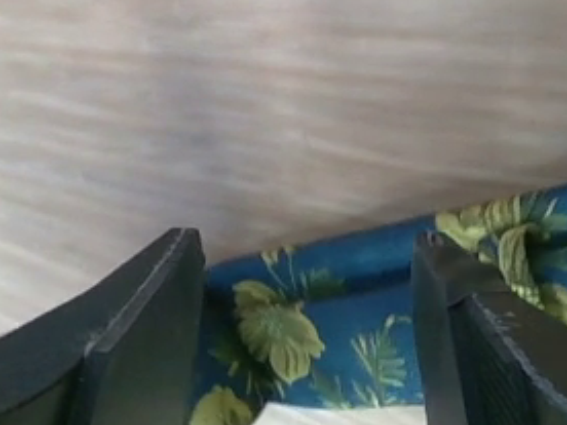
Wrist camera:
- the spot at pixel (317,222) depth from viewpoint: 23cm
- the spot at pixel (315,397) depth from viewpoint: 24cm
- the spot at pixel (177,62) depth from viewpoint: 24cm
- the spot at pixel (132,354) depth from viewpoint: 9cm
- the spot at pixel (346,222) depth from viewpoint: 22cm
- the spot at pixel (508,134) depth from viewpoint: 18cm
